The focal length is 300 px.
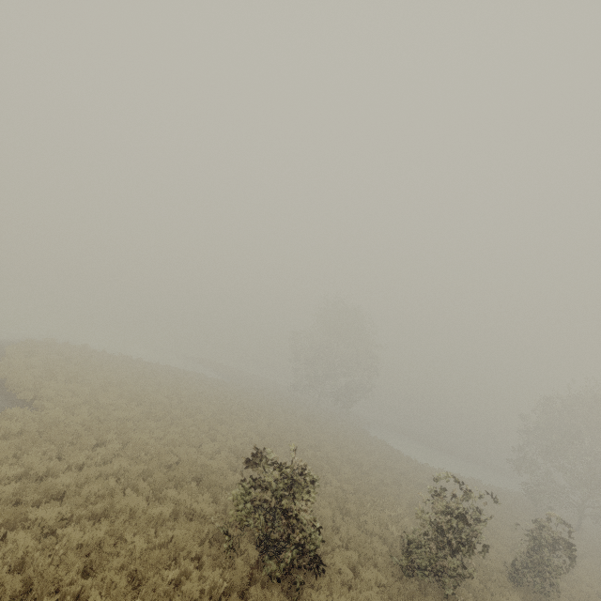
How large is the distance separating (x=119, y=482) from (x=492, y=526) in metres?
23.5

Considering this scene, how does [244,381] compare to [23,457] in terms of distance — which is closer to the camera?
[23,457]

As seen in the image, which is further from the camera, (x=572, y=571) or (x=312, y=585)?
(x=572, y=571)

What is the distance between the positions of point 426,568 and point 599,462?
101ft

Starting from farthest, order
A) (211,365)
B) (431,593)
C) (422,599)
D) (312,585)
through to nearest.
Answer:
(211,365) → (431,593) → (422,599) → (312,585)

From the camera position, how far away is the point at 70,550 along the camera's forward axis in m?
6.63

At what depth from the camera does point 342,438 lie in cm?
2989

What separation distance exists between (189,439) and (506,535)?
20983mm

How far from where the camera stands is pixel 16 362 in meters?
16.3

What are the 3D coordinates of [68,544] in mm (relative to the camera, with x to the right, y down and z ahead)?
(-5212, 5464, 6738)

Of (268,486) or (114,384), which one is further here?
(114,384)

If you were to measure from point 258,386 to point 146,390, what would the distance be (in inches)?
990

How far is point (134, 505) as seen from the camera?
8719 mm

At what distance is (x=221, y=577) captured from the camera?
745 cm

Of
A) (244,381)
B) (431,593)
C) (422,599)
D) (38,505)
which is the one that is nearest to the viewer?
(38,505)

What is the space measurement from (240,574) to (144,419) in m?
10.7

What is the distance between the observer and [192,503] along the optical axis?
9.64 meters

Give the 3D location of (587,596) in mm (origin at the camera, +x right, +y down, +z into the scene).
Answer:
(13985, 14442, 14648)

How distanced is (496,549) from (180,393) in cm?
2179

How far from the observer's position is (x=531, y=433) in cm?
3278
